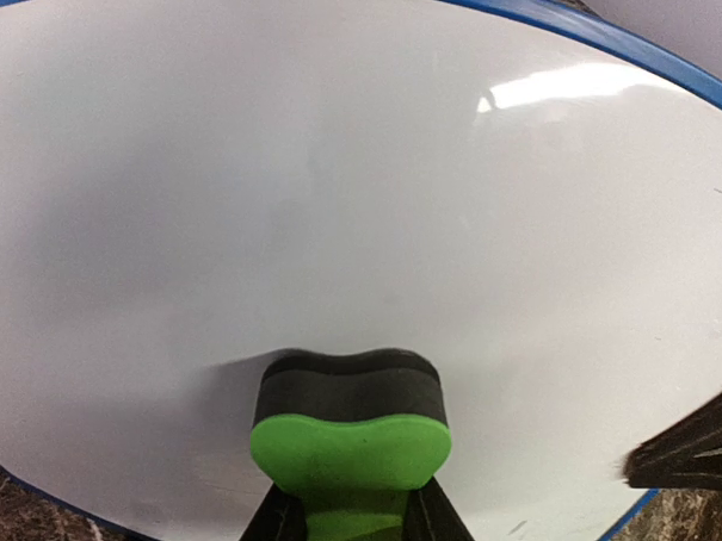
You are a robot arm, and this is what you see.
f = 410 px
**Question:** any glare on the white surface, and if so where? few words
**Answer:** yes, bright reflection near the upper right

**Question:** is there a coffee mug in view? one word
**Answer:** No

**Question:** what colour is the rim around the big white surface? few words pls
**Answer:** blue

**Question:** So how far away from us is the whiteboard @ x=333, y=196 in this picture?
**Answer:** 72 mm.

